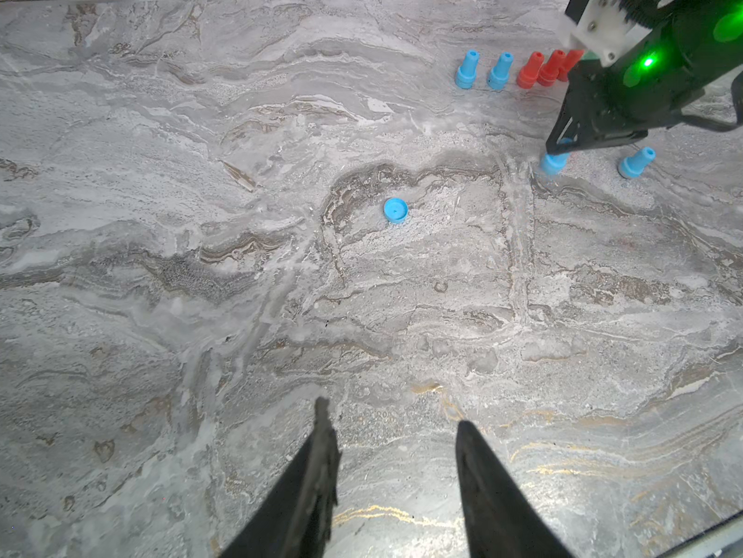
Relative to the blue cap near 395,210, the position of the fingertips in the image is lower.
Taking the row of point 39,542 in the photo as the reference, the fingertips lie above it.
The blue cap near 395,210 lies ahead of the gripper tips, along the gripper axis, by 266 mm.
